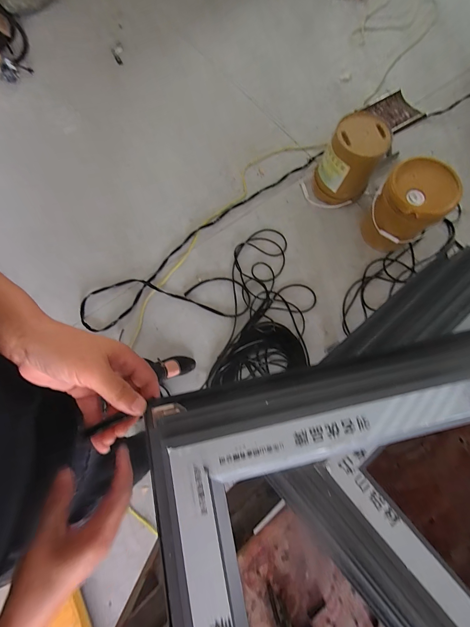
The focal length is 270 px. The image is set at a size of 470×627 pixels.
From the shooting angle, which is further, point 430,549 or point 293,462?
point 430,549

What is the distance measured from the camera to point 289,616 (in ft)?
1.591

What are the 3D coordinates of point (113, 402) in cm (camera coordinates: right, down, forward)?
(-11.1, 8.1, 25.0)

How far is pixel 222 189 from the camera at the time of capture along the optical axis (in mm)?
1620

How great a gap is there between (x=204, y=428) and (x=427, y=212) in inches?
54.52

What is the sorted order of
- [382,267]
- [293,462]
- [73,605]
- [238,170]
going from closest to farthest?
1. [293,462]
2. [73,605]
3. [382,267]
4. [238,170]

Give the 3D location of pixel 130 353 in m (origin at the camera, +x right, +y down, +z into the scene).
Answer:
(-0.105, 0.041, 0.276)

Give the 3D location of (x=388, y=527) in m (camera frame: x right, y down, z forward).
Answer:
(0.144, 0.201, 0.257)

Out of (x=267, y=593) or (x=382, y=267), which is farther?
(x=382, y=267)

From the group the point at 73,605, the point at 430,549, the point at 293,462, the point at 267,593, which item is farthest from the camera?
the point at 73,605

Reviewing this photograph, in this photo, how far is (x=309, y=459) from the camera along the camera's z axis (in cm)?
20.6

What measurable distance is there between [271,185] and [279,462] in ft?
5.390

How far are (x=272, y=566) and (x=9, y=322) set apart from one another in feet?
1.957

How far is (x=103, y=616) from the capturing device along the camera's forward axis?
1009mm

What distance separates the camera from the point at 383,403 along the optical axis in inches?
8.46

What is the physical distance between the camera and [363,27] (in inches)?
77.23

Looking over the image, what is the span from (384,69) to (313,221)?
1.307 m

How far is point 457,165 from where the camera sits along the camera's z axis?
1.772 m

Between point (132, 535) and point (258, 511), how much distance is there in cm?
90.0

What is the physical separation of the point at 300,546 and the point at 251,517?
10.1 centimetres

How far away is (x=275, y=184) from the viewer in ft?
5.243

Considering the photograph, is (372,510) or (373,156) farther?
(373,156)

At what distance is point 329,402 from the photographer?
8.44 inches
